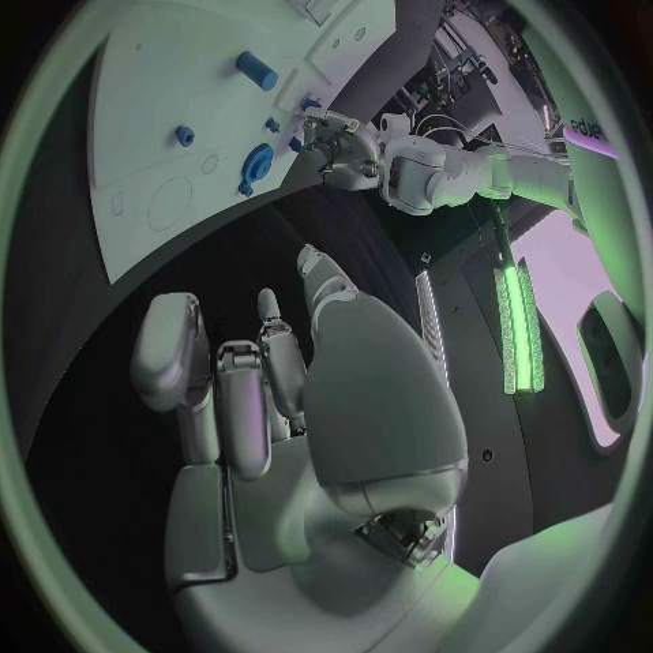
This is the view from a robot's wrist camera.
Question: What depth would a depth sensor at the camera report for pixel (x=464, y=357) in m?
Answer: 1.5 m.

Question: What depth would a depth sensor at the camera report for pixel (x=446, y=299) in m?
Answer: 2.1 m.

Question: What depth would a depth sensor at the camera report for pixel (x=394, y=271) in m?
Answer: 2.2 m.

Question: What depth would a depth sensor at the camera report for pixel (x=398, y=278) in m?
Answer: 2.2 m.

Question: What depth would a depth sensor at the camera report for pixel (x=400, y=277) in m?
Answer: 2.3 m.

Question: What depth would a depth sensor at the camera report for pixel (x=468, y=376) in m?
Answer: 1.4 m.

